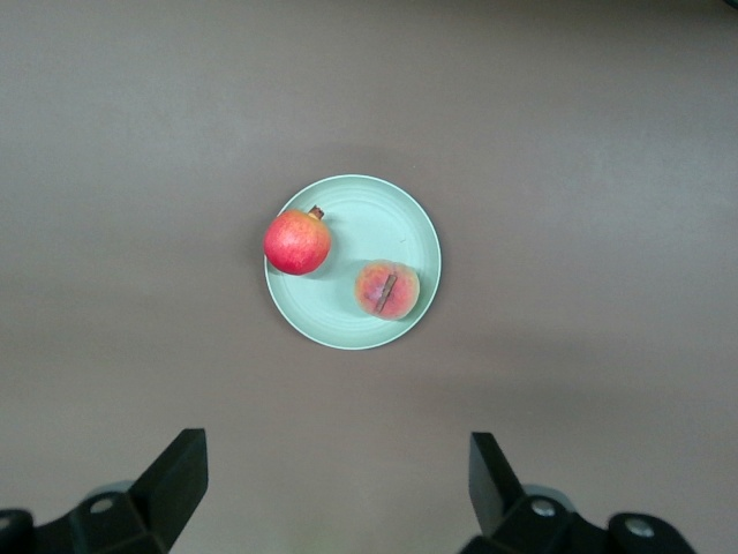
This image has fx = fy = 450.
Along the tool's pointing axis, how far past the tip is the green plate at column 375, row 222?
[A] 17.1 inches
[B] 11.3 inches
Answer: A
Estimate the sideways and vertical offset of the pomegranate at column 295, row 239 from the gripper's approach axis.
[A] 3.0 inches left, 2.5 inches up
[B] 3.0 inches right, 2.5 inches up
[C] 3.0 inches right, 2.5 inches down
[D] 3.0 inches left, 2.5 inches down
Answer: A
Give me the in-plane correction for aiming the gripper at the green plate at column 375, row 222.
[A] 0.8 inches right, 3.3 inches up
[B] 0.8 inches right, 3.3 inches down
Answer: A
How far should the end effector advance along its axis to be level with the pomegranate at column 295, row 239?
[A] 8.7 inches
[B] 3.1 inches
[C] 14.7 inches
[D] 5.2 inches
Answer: C
